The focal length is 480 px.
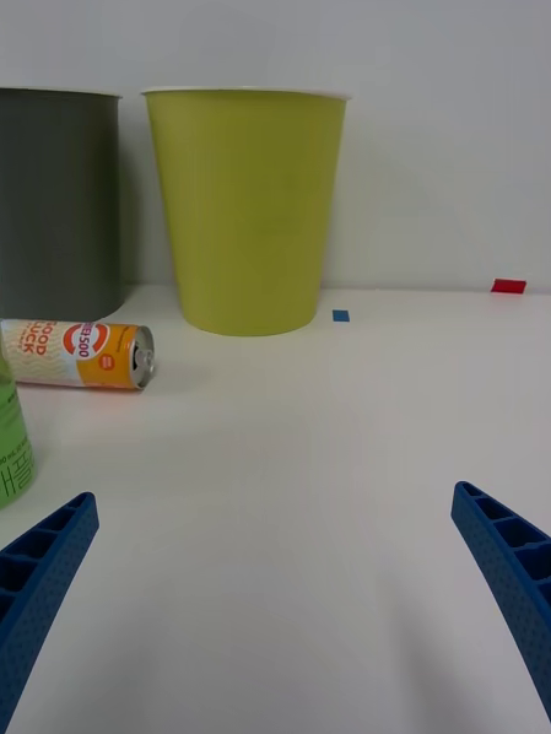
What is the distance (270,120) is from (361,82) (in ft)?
0.690

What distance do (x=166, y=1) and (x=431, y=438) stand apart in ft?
1.736

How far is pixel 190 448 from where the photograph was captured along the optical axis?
1.098 ft

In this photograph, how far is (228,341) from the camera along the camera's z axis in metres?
0.498

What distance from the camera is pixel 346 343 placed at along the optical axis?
1.641ft

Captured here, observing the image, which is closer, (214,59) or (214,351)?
(214,351)

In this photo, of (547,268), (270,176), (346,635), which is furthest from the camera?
(547,268)

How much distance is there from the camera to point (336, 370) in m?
0.445

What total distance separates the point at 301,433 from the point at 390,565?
0.124 m

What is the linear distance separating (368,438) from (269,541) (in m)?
0.120

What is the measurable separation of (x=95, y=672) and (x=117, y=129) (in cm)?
50.3

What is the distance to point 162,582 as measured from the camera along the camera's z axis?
0.776ft

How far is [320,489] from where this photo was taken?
0.983ft

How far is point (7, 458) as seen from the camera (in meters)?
0.272

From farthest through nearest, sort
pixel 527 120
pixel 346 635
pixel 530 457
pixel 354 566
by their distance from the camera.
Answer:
pixel 527 120 → pixel 530 457 → pixel 354 566 → pixel 346 635

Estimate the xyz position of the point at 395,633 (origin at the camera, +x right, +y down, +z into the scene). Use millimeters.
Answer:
(54, 119, 215)

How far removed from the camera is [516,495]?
297 millimetres

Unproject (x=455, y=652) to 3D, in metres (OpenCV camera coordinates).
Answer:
(0.078, 0.124, 0.208)

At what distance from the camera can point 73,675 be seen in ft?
0.643

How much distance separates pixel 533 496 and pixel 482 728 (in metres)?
0.151

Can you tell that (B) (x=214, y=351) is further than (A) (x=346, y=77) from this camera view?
No

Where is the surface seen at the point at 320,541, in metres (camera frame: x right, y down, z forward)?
(0.025, 0.095, 0.261)

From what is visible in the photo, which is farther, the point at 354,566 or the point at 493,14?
the point at 493,14
